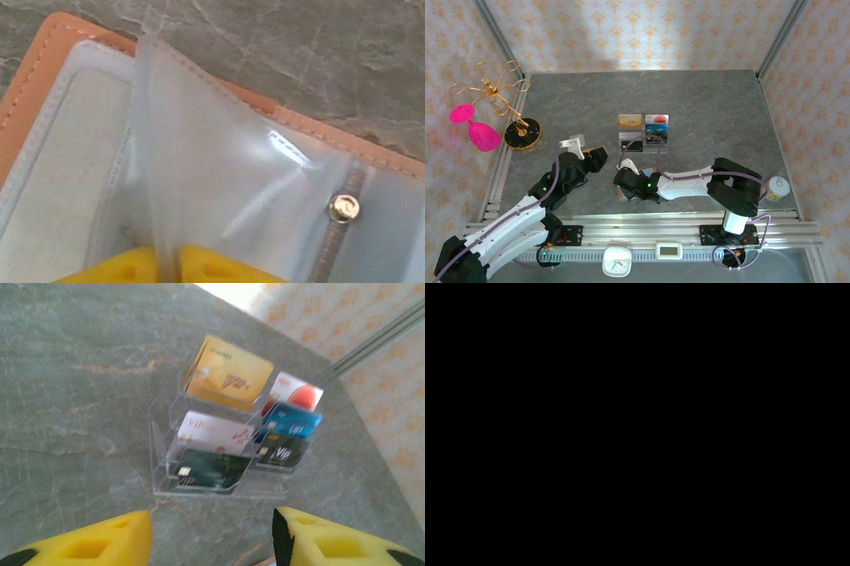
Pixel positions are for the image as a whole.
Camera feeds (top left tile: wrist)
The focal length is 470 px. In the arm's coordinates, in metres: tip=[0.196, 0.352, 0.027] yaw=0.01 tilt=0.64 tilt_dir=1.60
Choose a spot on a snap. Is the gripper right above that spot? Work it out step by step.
Snap: pixel (341, 209)
Spot straight below the gripper: (173, 260)
Error right in the picture ≈ 0.037 m
Error up in the picture ≈ 0.011 m
Picture right, in the arm's axes = (cos(yaw), sin(yaw)) = (cos(0.01), sin(0.01)) = (1.000, 0.010)
Picture up, in the arm's axes = (-sin(yaw), cos(yaw)) = (-0.010, 1.000)
Move = error right × picture right + error up × picture up = 0.037 × (1.000, 0.010) + 0.011 × (-0.010, 1.000) = (0.037, 0.011) m
New position = tip + move = (0.196, 0.352) + (0.037, 0.011) = (0.233, 0.363) m
Length of the move = √(0.037² + 0.011²) = 0.039 m
Lined up (within 0.02 m)? 0.039 ≥ 0.02, so no
